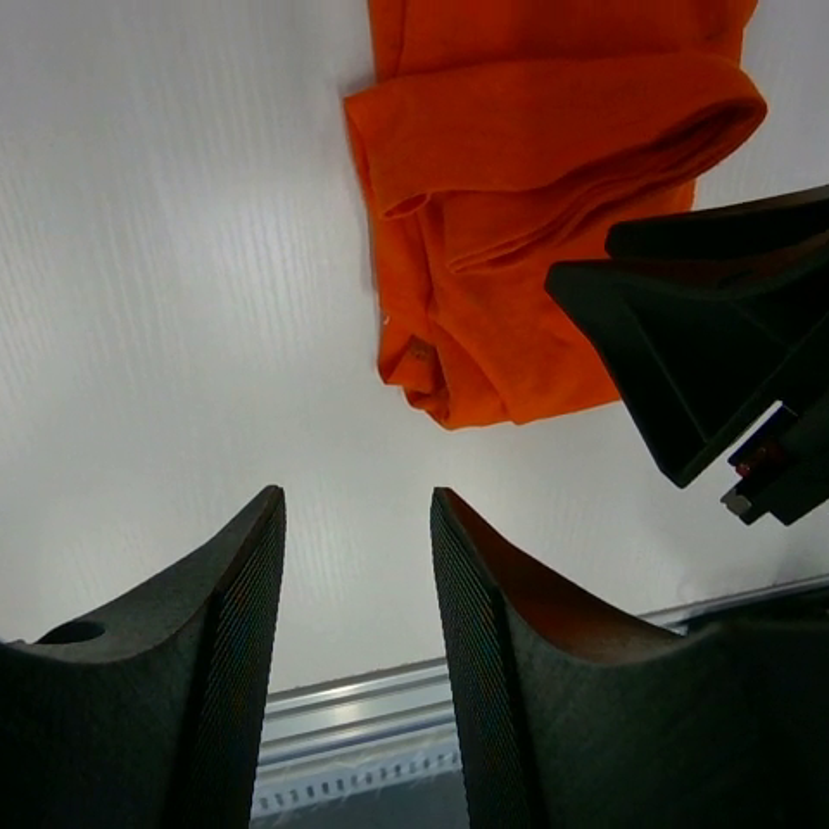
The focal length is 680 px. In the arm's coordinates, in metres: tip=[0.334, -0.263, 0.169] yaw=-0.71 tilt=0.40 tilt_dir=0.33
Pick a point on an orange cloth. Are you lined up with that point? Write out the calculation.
Orange cloth: pixel (520, 125)
Going straight down, the gripper lands at: (279, 272)
Gap right in the picture ≈ 0.083 m
Gap up in the picture ≈ 0.060 m
Picture right, in the arm's axes = (cos(yaw), sin(yaw)) = (cos(-0.71), sin(-0.71)) = (0.758, -0.652)
Picture up, in the arm's axes = (-sin(yaw), cos(yaw)) = (0.652, 0.758)
Move = gap right * picture right + gap up * picture up = 0.083 * (0.758, -0.652) + 0.060 * (0.652, 0.758) = (0.102, -0.009) m
Goal = tip + move = (0.334, -0.263) + (0.102, -0.009) = (0.436, -0.272) m
Length of the move = sqrt(0.102^2 + (-0.009)^2) = 0.102 m
Lined up (within 0.02 m)? 0.102 >= 0.02, so no
